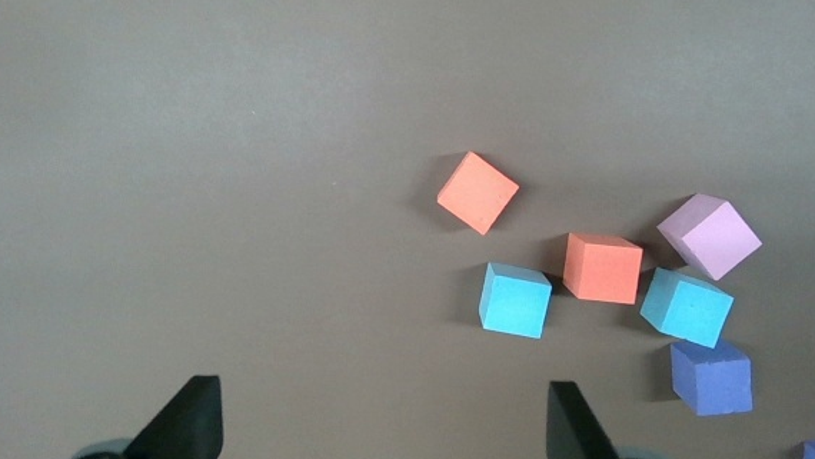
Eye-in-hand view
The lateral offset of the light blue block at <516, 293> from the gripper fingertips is 10.9 centimeters right.
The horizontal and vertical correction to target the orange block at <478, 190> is 6.8 centimeters right and 3.7 centimeters up.
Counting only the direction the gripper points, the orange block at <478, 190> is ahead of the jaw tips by 40.3 centimeters.
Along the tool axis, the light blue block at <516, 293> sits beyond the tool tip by 40.6 centimeters.
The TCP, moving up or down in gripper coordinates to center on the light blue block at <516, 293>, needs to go 7.0 centimeters down.
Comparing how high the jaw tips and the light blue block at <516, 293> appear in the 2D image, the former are lower.
